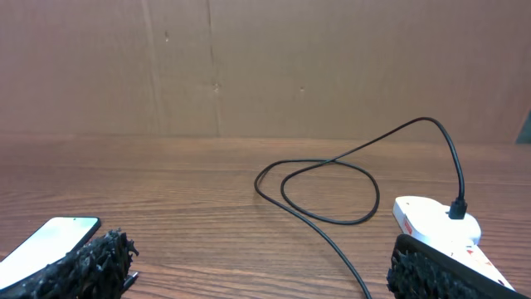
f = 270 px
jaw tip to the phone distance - 371 mm.
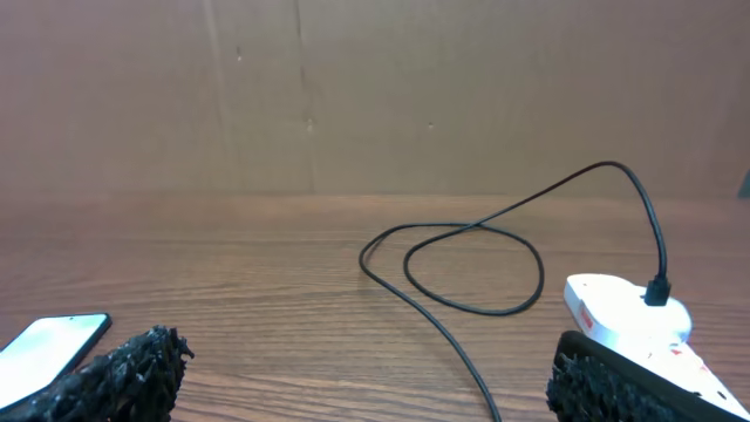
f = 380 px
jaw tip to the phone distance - 385 mm.
